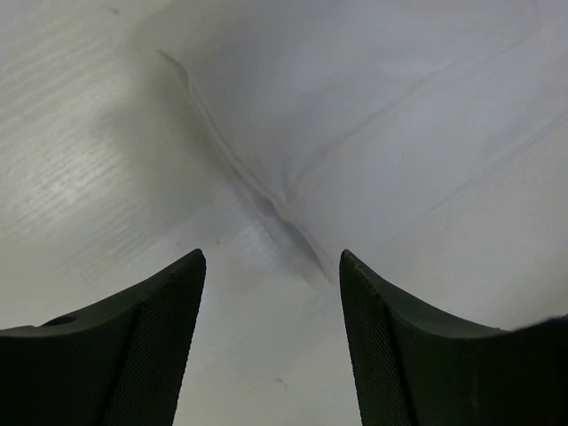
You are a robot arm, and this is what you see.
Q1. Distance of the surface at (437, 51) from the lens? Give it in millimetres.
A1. The surface at (437, 51) sits about 210 millimetres away.

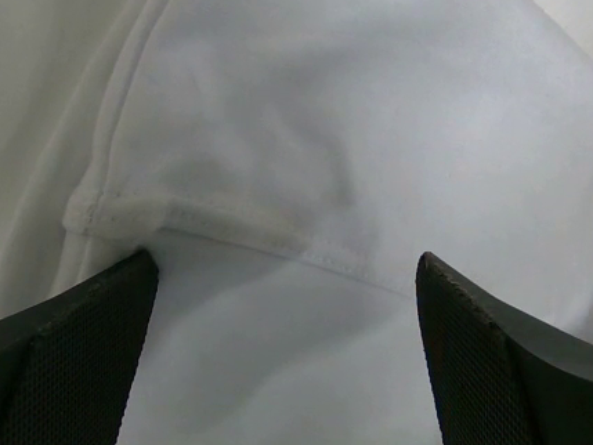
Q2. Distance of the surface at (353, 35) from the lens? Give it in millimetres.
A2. The surface at (353, 35) sits about 147 millimetres away.

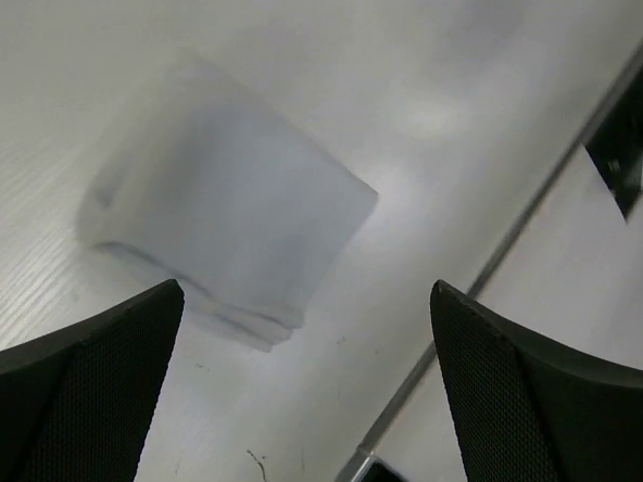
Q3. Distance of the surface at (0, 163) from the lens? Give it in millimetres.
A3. The surface at (0, 163) sits about 265 millimetres away.

